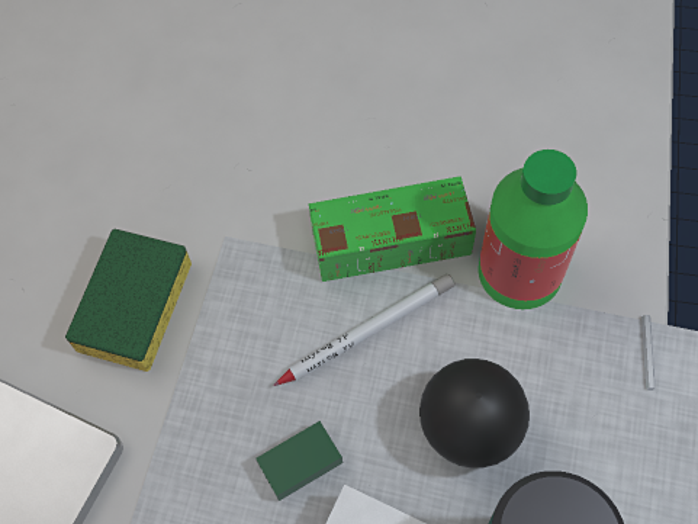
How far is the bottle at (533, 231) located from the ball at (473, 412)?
11.3 centimetres
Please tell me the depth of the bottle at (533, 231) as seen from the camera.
58.0 centimetres
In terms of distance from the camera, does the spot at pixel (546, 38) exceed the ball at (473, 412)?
yep
